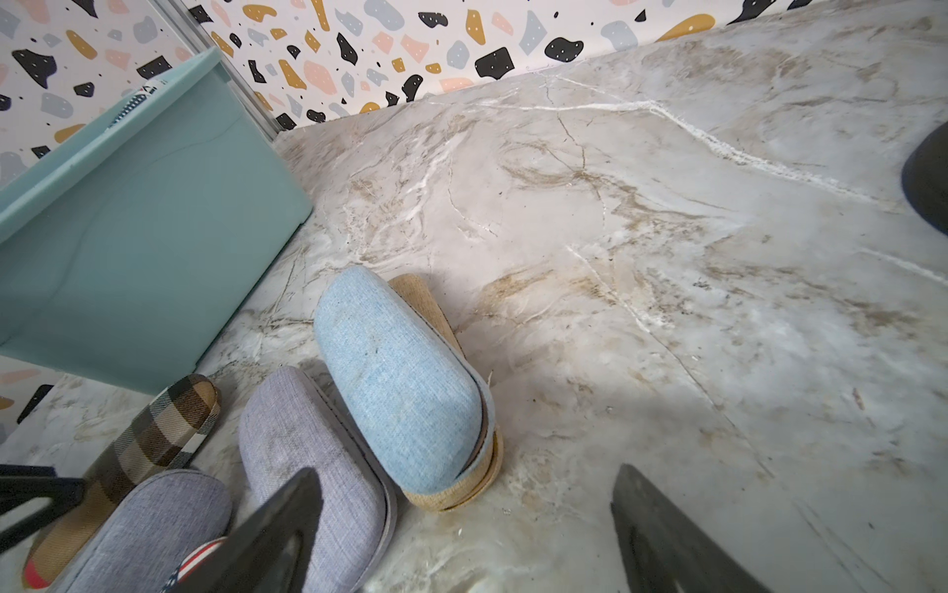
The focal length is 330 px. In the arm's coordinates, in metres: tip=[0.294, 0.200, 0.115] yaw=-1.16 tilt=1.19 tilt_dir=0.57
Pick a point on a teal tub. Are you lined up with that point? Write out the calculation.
Teal tub: pixel (149, 219)
Spot straight below the gripper: (540, 531)
Offset right in the picture ≈ -0.293 m
Offset up in the picture ≈ 0.209 m
Picture right, in the arm's axes = (cos(yaw), sin(yaw)) = (cos(-1.16), sin(-1.16)) = (0.399, -0.917)
Picture up, in the arm's axes = (-sin(yaw), cos(yaw)) = (0.917, 0.399)
Move = offset right · picture right + offset up · picture up = -0.293 · (0.399, -0.917) + 0.209 · (0.917, 0.399) = (0.075, 0.352) m
Goal = tip + move = (0.294, 0.200) + (0.075, 0.352) = (0.369, 0.552) m
Length of the move = √(0.075² + 0.352²) = 0.360 m
Lined up (within 0.02 m)? 0.360 ≥ 0.02, so no
